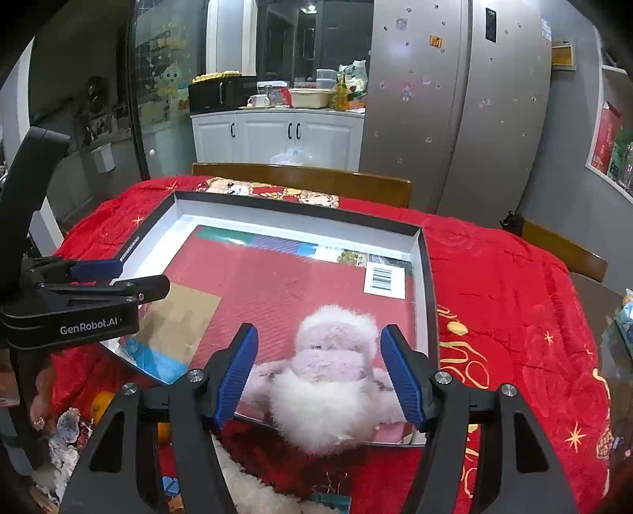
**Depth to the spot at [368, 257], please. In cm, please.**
24.6 cm.

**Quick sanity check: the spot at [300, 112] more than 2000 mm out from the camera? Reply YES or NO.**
NO

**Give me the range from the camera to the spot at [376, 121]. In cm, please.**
That's 92.7 cm.

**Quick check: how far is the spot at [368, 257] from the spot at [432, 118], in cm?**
They're about 96.9 cm apart.

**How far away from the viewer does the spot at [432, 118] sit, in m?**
Close to 0.835 m.

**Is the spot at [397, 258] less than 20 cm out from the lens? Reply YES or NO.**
NO

